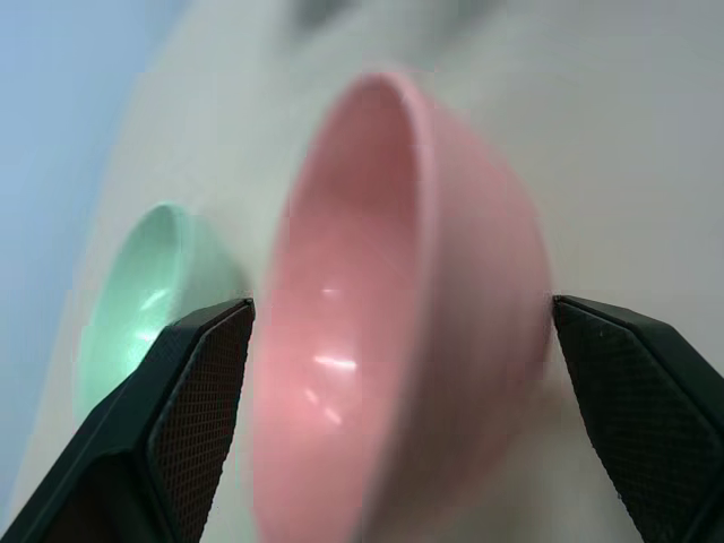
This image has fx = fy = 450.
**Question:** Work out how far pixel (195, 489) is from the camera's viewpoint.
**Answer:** About 6.9 centimeters.

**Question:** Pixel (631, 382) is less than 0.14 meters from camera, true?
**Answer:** Yes

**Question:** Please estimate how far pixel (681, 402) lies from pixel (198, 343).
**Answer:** Approximately 7.3 centimeters.

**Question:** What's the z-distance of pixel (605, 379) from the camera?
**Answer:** Estimated at 8.0 centimeters.

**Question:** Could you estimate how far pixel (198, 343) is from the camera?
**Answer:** It's about 7.3 centimeters away.

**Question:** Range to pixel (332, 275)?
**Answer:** 18.7 centimeters or so.

